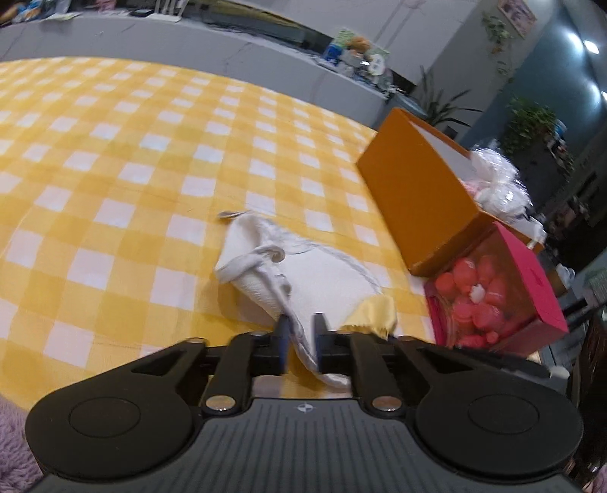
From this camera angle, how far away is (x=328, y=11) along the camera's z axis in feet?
4.230

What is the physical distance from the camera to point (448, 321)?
0.272 metres

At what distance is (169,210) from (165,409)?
19.4 centimetres

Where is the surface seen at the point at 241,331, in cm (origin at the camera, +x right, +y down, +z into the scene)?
(-4.4, 5.3, 18.3)

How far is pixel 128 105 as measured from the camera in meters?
0.270

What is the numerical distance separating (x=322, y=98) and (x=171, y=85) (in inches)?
57.19

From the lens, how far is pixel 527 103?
1.736 m

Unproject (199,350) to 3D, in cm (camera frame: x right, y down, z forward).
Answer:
(-3.6, 3.2, 8.6)

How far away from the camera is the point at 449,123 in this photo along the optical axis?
6.820ft

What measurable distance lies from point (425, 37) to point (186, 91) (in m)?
1.986

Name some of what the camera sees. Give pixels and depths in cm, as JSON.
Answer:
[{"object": "yellow checked tablecloth", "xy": [152, 152], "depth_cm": 24.4}, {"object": "pink box", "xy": [524, 273], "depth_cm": 20.0}, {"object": "white plastic bag", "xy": [497, 178], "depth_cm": 31.4}, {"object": "small yellow cloth", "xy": [374, 313], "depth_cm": 20.0}, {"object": "open orange box", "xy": [414, 197], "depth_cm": 32.6}]

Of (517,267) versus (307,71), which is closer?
(517,267)

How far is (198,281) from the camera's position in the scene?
0.191m

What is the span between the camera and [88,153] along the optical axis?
20.3 cm

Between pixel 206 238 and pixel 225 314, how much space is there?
6.6 centimetres

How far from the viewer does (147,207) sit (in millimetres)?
205

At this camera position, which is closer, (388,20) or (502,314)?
(502,314)

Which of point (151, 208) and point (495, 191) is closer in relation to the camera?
point (151, 208)
